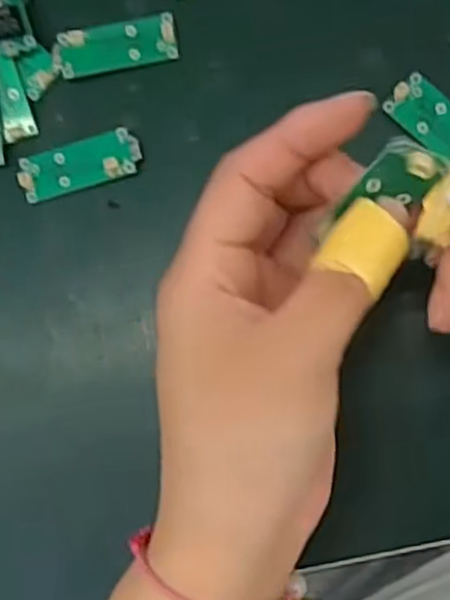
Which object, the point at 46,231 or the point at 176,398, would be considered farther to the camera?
the point at 46,231

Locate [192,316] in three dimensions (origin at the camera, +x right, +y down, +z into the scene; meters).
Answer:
(-0.009, 0.005, 0.212)

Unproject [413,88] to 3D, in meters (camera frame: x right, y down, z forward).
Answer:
(0.072, -0.081, 0.289)

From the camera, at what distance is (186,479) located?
0.213m

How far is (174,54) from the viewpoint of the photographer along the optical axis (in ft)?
1.023

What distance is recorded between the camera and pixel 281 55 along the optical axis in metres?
0.305

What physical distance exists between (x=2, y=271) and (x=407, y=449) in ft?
0.610

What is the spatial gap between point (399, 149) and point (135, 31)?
161 mm

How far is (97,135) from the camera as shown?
0.316m

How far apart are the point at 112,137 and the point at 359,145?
0.327 feet

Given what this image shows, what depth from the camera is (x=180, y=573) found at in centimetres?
21.5

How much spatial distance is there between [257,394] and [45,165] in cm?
16.6

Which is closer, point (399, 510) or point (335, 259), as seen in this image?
point (335, 259)

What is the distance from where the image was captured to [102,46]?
1.035 feet

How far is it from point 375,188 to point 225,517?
0.325 ft

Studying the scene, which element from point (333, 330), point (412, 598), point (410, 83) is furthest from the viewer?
point (412, 598)

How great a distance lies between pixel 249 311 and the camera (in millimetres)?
210

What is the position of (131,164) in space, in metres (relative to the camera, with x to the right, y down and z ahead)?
(-0.037, -0.054, 0.310)

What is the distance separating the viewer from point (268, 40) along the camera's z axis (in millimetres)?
307

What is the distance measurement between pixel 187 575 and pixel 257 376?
6.3 cm

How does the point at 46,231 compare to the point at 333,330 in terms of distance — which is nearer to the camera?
the point at 333,330

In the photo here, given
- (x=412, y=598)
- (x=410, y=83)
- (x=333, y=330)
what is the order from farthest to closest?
(x=412, y=598) > (x=410, y=83) > (x=333, y=330)

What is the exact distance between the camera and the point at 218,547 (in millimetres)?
209
